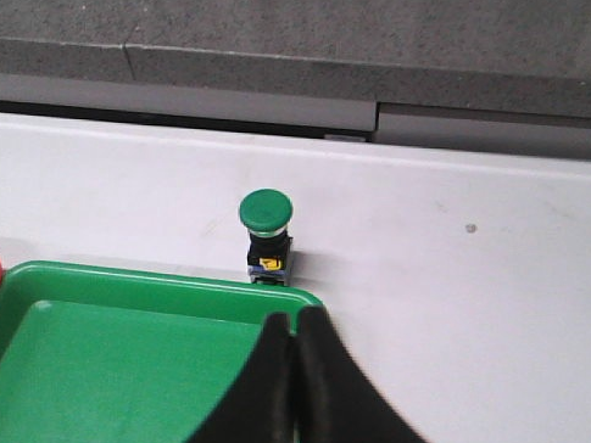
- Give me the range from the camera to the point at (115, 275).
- Around 44.5 centimeters.
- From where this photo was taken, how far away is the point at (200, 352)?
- Around 43.1 centimeters.
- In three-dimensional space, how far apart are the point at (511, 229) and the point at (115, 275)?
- Around 31.6 centimeters.
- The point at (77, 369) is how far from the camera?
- Around 42.7 centimeters.
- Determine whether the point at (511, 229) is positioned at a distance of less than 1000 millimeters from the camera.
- Yes.
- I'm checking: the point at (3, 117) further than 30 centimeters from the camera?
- Yes.
